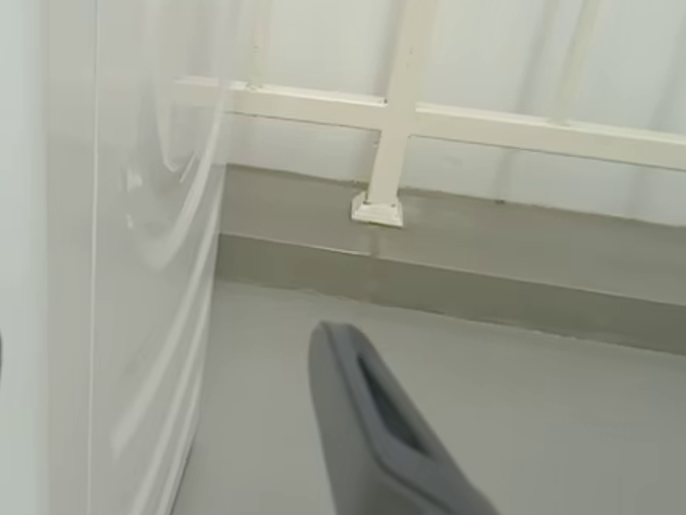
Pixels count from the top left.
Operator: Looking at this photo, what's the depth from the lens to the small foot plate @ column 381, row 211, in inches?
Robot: I'd say 45.2 inches.
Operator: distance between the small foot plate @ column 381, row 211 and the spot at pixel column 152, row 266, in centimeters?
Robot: About 76.9 centimeters.
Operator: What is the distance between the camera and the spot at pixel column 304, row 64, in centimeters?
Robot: I'd say 108.4 centimeters.
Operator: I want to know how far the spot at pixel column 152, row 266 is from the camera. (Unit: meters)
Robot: Depth: 0.396 meters.
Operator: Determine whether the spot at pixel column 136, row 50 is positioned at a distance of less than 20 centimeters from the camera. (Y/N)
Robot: N
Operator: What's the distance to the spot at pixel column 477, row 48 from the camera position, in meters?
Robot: Roughly 1.121 meters from the viewpoint.
